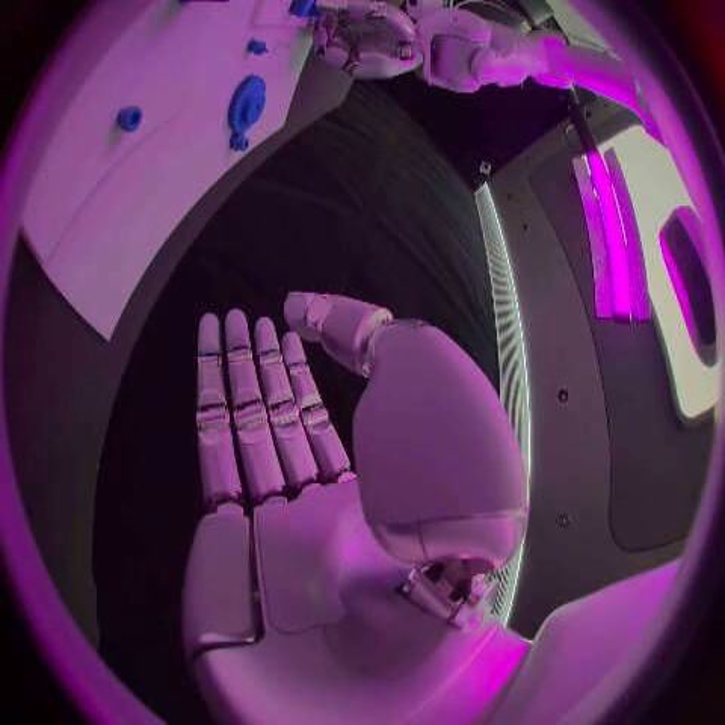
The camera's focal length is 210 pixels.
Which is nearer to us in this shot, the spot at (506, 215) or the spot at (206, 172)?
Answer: The spot at (206, 172) is in front.
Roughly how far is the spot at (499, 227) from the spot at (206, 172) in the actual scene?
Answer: approx 2.7 m
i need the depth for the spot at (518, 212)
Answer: 1.6 m from the camera.
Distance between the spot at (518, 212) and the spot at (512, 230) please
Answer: Straight line: 0.2 m.
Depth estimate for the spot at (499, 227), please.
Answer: It's roughly 1.8 m from the lens.
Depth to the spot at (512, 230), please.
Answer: About 1.6 m.
